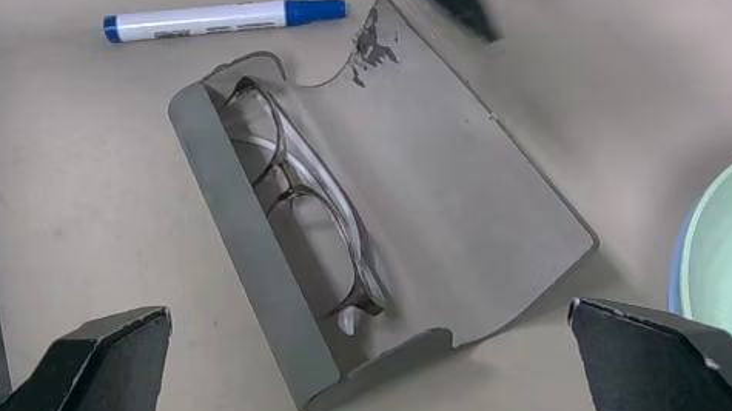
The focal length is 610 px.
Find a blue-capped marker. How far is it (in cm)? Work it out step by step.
Pixel: (238, 17)
Opposite edges: (103, 30), (346, 8)
Span in pixels = sqrt((346 - 103)**2 + (30 - 8)**2) = 244 px
True span ~ 12.9 cm
Distance from the camera = focal length * true span / span in pixels = 610 * 12.9 / 244 = 32.2 cm
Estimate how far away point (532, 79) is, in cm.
29.3
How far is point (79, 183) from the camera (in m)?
0.29
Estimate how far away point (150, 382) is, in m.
0.10
